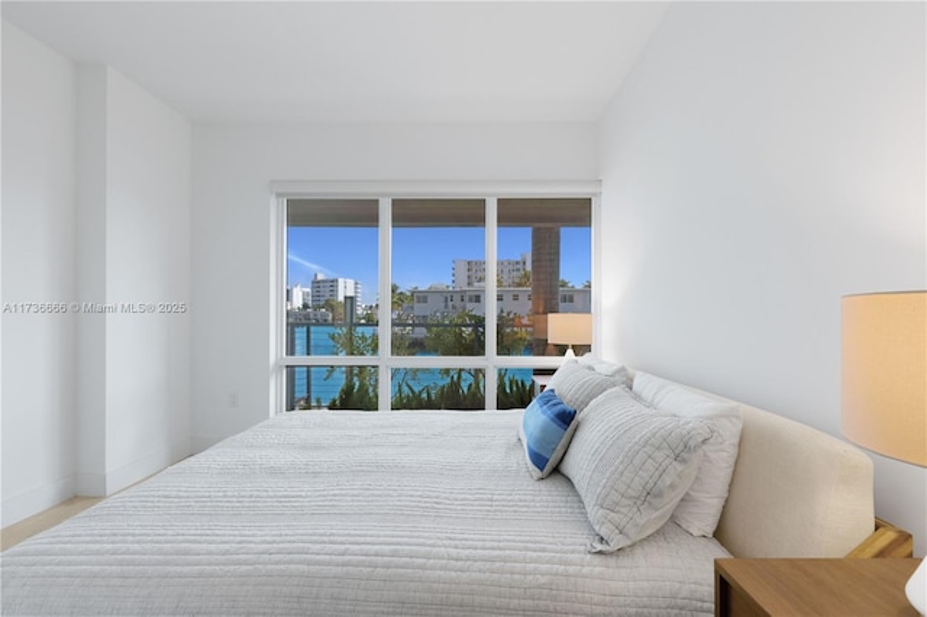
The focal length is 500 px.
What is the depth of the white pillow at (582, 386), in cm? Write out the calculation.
Edge pixels: (563, 363), (625, 385)
Physical span ≈ 27.2 cm
Apparent span = √((625 − 563)² + (385 − 363)²) = 66 px
Distance = focal length × physical span / apparent span = 500 × 27.2 / 66 = 206.1 cm
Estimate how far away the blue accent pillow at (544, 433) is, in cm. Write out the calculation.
Edge pixels: (560, 397), (529, 471)
Physical span ≈ 28.1 cm
Apparent span = √((560 − 529)² + (471 − 397)²) = 80 px
Distance = focal length × physical span / apparent span = 500 × 28.1 / 80 = 175.6 cm
